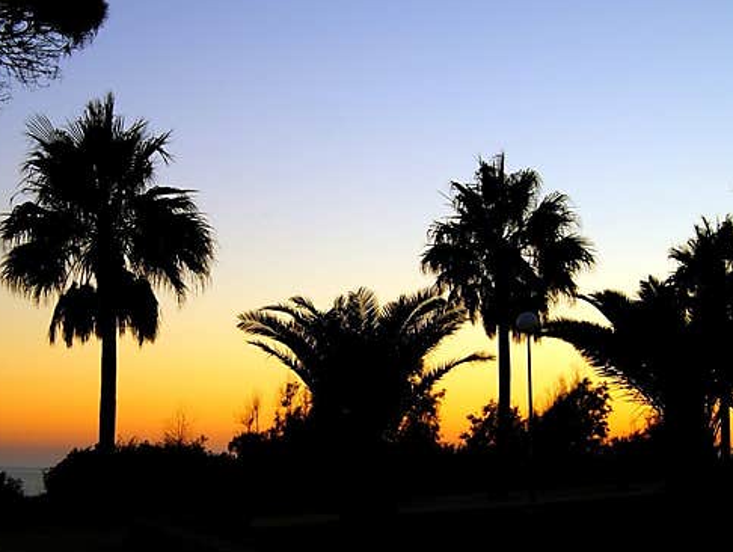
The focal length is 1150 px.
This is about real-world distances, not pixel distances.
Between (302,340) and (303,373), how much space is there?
559mm

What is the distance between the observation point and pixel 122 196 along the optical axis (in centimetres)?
2680

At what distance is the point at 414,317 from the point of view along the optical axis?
19378mm

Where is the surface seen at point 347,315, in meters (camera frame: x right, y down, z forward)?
(-0.33, 0.66, 19.34)

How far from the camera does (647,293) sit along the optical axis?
19.5m

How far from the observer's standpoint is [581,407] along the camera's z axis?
117 ft

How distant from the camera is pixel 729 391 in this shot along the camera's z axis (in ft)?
65.4

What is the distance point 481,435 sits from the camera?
3635 cm

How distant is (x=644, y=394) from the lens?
1988 centimetres

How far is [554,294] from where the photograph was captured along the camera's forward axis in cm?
3305

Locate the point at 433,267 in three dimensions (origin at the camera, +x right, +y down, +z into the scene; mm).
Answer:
(1906, -250, 33322)

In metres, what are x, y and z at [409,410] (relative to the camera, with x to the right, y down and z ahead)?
(0.71, 2.28, 19.74)

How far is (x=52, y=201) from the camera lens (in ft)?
86.8
